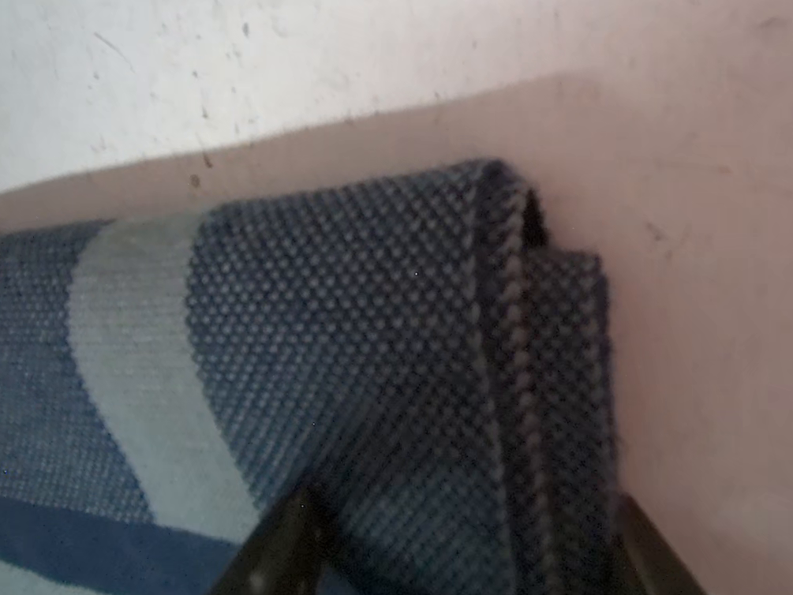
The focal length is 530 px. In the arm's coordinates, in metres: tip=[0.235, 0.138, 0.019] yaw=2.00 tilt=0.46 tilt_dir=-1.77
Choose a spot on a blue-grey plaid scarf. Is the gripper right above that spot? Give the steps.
Blue-grey plaid scarf: at (56, 406)
Spot straight below the gripper: (470, 528)
Error right in the picture ≈ -0.091 m
Error up in the picture ≈ 0.010 m
Picture right, in the arm's axes = (cos(yaw), sin(yaw)) = (cos(2.00), sin(2.00)) = (-0.416, 0.909)
Picture up, in the arm's axes = (-sin(yaw), cos(yaw)) = (-0.909, -0.416)
Move = error right × picture right + error up × picture up = -0.091 × (-0.416, 0.909) + 0.010 × (-0.909, -0.416) = (0.029, -0.087) m
Goal = tip + move = (0.235, 0.138) + (0.029, -0.087) = (0.264, 0.051) m
Length of the move = √(0.029² + (-0.087)²) = 0.092 m
Lined up (within 0.02 m)? 0.092 ≥ 0.02, so no
